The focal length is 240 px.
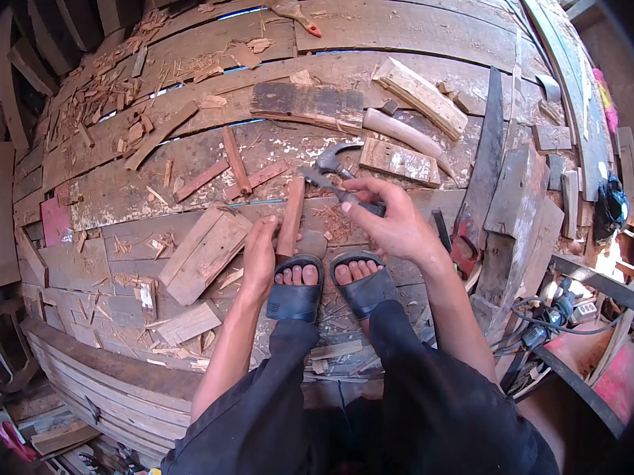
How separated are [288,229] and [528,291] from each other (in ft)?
2.235

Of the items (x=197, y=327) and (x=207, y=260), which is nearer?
(x=207, y=260)

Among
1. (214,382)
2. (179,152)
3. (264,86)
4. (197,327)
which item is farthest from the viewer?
(197,327)

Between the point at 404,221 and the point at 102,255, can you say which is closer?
the point at 404,221

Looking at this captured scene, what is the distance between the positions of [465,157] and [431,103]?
14.8cm

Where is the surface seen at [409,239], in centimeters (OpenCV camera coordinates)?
(10.9, 0.3, 27.2)

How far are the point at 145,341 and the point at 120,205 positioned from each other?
1.371 feet

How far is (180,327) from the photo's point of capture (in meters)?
0.519

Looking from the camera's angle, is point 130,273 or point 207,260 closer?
point 207,260

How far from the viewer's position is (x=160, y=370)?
1.814ft

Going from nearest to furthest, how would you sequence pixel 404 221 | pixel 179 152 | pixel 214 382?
1. pixel 404 221
2. pixel 214 382
3. pixel 179 152

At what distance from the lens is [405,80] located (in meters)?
0.404

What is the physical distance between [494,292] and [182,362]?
85.4 centimetres

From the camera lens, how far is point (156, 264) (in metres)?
0.516

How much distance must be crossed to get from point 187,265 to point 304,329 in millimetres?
285

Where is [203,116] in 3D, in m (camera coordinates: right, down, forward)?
(-0.252, -0.275, 0.457)

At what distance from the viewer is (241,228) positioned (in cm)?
45.6

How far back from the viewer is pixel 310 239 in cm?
49.7

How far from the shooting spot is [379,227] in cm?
28.6

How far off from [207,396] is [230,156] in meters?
0.441

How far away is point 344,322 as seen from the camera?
1.809ft

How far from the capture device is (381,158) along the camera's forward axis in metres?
0.435

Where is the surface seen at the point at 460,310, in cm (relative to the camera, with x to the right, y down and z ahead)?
(18.8, 9.5, 26.8)
